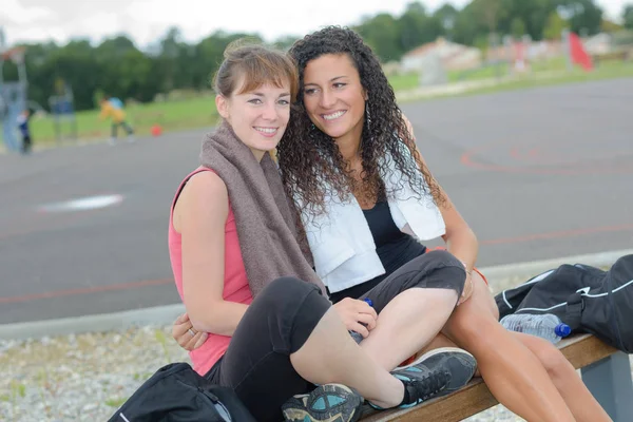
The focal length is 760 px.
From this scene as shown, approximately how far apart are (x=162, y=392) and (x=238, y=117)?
3.03ft

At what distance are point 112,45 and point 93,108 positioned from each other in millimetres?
10951

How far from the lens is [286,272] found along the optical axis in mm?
2326

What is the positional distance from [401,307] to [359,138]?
890mm

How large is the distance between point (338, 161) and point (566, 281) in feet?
3.09

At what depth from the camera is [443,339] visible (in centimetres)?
246

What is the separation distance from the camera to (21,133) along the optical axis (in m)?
22.5

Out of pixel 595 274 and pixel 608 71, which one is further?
pixel 608 71

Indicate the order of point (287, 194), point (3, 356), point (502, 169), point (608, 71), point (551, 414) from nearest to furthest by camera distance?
point (551, 414) → point (287, 194) → point (3, 356) → point (502, 169) → point (608, 71)

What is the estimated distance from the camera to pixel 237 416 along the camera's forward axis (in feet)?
6.34

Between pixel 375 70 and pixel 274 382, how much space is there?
1331 millimetres

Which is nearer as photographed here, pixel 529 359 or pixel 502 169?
pixel 529 359

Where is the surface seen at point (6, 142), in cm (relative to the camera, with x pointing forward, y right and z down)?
(2425, -994, -218)

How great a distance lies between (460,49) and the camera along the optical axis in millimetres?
78375

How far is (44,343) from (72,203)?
23.0 ft

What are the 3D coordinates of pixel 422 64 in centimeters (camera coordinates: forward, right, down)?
(4372, 613, -845)

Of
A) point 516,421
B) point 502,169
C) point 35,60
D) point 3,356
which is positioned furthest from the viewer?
point 35,60

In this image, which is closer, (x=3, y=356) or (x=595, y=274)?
(x=595, y=274)

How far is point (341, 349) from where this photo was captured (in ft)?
6.32

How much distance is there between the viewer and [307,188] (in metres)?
2.69

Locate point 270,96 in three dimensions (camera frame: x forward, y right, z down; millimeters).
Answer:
(2432, -148, -368)

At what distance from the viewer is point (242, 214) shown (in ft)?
7.32

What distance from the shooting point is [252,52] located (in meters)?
2.40
